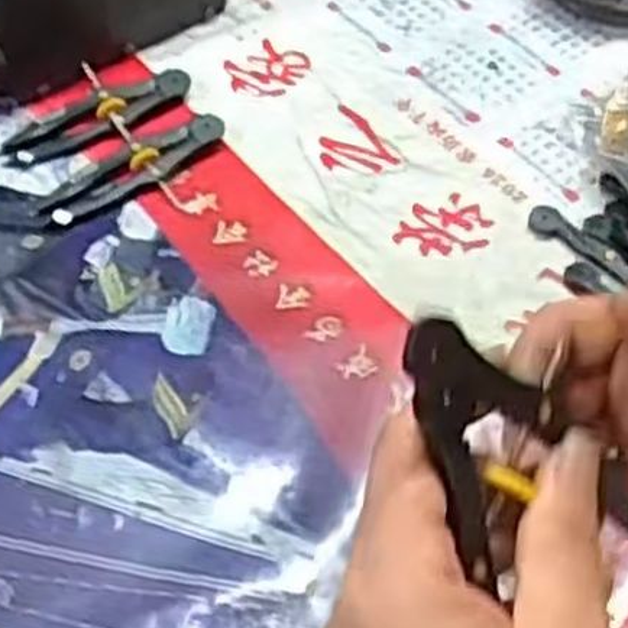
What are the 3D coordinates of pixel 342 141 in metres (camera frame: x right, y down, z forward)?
(0.016, -0.100, 0.632)

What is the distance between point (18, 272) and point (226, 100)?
0.530 feet

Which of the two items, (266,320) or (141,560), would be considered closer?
(141,560)

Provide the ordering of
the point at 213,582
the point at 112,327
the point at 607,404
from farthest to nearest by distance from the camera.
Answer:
the point at 112,327 → the point at 213,582 → the point at 607,404

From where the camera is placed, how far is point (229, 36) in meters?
0.683

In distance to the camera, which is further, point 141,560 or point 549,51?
point 549,51

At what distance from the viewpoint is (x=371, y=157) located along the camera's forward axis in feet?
2.044

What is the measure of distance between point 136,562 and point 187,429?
65 mm

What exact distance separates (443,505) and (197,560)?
0.241 metres

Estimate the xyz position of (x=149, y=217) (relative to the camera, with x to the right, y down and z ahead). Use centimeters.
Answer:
(-8.8, -5.2, 59.4)

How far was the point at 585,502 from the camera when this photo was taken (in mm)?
276

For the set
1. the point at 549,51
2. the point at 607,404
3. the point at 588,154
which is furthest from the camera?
the point at 549,51

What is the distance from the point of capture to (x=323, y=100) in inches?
25.48

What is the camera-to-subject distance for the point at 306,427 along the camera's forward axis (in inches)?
20.37

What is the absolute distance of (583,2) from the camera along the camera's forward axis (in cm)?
69.4

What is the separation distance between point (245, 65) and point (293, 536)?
0.312 meters

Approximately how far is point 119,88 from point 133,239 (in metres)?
0.106

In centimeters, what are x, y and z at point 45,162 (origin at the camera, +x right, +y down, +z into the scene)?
(-14.7, -8.3, 61.0)

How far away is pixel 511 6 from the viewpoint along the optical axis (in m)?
0.711

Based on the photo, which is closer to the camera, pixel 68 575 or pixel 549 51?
pixel 68 575

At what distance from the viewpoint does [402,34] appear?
0.693 meters

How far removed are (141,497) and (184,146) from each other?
209 millimetres

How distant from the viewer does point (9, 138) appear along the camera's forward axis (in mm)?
623
